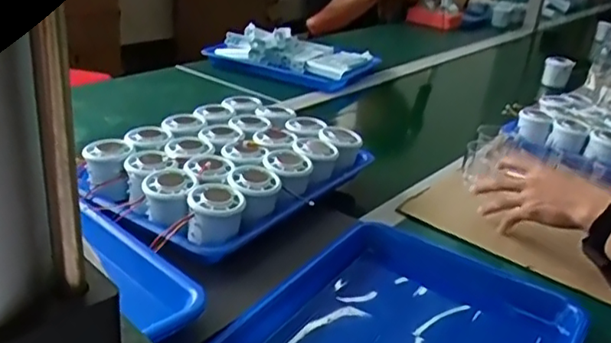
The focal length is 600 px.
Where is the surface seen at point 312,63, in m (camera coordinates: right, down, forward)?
(0.014, -0.228, 1.273)

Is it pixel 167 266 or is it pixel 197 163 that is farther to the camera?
pixel 197 163

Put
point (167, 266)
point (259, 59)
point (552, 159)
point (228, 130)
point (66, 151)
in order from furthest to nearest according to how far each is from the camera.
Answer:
point (259, 59)
point (552, 159)
point (228, 130)
point (167, 266)
point (66, 151)

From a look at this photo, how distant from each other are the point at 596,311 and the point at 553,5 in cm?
165.3

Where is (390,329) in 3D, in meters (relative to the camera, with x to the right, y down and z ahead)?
(0.080, 0.150, 0.571)

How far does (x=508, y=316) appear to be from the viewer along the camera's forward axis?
0.610 metres

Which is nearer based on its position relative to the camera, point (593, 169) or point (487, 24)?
point (593, 169)

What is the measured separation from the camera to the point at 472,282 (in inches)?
25.00

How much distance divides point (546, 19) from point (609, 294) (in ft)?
5.662

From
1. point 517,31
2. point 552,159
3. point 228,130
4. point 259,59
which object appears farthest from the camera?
point 517,31

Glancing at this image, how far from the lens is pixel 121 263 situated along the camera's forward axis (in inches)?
22.47

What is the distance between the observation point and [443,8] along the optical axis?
1.769m

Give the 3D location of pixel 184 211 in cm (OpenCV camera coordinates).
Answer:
(-12.3, 4.1, 60.8)

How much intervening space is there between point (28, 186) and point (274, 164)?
0.554m

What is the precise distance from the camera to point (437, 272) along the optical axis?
660 mm

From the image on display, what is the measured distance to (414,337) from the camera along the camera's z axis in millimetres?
550

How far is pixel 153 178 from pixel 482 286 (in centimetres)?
36.2

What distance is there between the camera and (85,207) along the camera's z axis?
611mm

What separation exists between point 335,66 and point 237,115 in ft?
1.563

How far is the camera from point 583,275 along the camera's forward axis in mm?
673

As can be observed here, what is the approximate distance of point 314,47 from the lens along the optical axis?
1.380 metres

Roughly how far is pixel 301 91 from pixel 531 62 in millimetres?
936

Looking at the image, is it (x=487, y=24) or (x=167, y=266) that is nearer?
(x=167, y=266)
